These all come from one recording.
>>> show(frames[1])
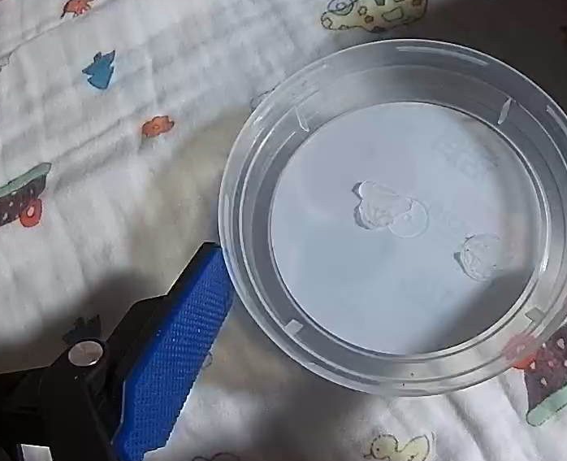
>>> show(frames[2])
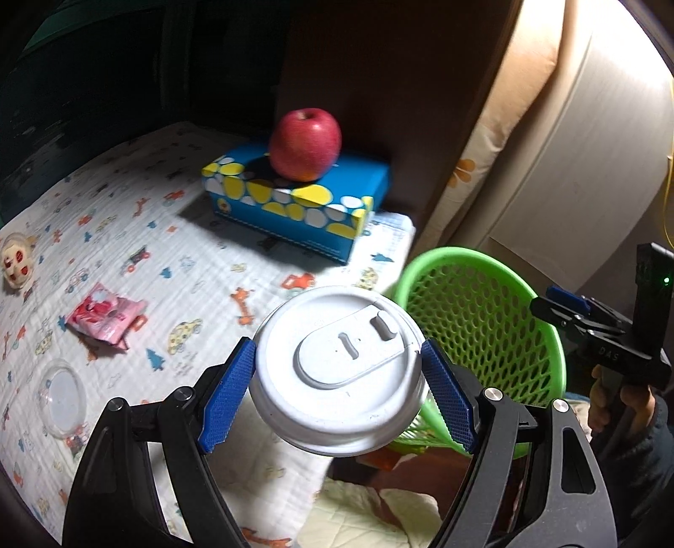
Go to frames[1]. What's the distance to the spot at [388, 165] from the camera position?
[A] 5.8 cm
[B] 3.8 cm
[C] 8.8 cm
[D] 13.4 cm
[D]
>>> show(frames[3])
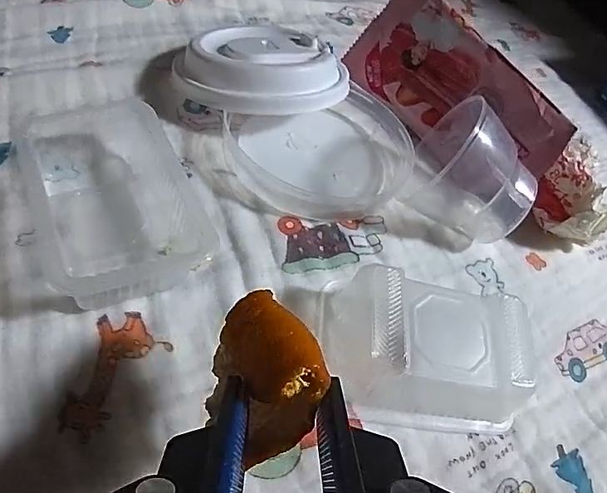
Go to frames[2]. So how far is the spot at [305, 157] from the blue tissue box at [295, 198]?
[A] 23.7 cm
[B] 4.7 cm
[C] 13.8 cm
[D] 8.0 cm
[B]
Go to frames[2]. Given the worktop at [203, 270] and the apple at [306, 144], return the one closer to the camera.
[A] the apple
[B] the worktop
[A]
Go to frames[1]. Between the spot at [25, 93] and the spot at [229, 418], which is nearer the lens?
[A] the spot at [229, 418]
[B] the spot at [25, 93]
[A]
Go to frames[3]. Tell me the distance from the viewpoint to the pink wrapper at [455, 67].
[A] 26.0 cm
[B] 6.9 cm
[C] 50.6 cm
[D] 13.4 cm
[A]
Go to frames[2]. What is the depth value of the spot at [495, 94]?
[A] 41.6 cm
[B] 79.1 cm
[A]
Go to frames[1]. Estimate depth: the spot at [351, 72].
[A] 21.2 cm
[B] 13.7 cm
[B]
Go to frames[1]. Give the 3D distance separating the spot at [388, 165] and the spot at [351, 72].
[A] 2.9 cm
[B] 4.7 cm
[A]
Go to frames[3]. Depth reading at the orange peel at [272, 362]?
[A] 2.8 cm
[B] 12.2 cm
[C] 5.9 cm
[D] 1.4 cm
[B]
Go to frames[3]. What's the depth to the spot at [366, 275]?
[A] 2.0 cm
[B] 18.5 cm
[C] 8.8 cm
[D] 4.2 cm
[B]
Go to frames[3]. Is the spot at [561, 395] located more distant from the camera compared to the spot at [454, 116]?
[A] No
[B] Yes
[A]
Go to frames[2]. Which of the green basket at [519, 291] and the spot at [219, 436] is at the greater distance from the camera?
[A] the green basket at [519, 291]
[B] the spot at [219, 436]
[A]
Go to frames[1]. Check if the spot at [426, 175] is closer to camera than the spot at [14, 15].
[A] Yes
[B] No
[A]
